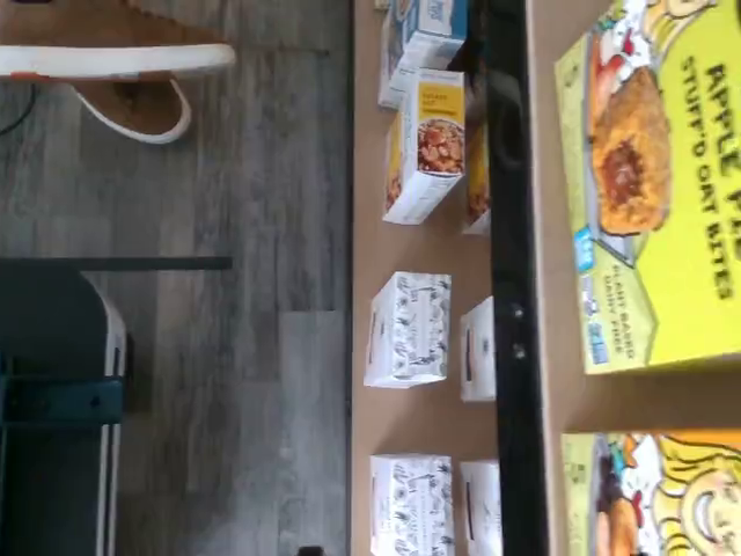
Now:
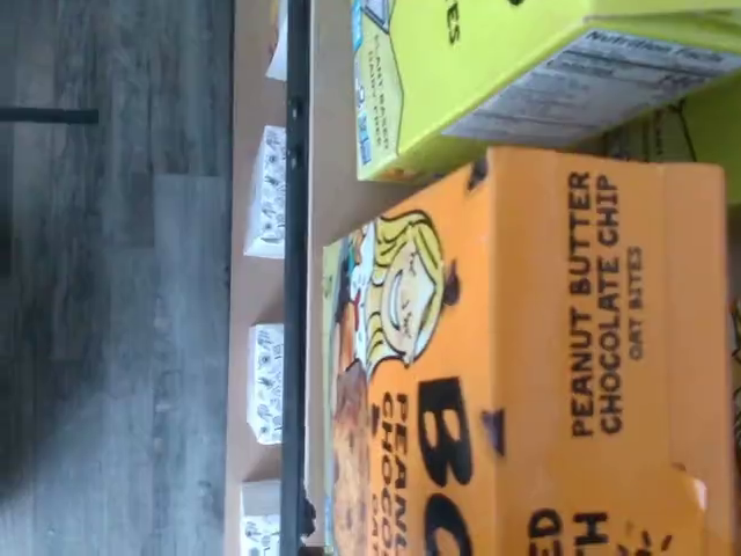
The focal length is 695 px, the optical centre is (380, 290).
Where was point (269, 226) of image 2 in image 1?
[401, 364]
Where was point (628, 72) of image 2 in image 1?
out of view
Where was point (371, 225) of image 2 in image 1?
[648, 437]
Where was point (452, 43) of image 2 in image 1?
[722, 298]
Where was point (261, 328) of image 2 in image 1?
[395, 462]
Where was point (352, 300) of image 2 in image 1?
[627, 498]
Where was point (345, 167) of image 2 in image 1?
[574, 362]
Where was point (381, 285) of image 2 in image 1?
[678, 497]
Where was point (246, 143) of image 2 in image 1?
[365, 282]
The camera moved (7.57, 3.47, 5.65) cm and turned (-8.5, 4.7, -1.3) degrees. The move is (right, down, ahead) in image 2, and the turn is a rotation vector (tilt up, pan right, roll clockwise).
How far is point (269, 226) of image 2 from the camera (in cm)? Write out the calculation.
Same point in image 1: (401, 364)
Lens distortion: small
Without the rotation = (401, 364) rotated by (8.5, -4.7, 1.3) degrees = (343, 260)
Disparity in x = 343 - 269 = 74 px
Pixels from centre = 343 - 380 = -37 px
Depth = (focal length × move right - pixels from centre × move ahead) / disparity = (695 × 7.57 - (-37) × 5.65) / 74 = (5261.15 - (-209.05)) / 74 = 5470.2 / 74 = 73.9 cm
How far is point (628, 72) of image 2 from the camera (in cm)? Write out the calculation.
Same point in image 1: out of view, so can't triangulate
Estimated depth ≈ 15.5 cm
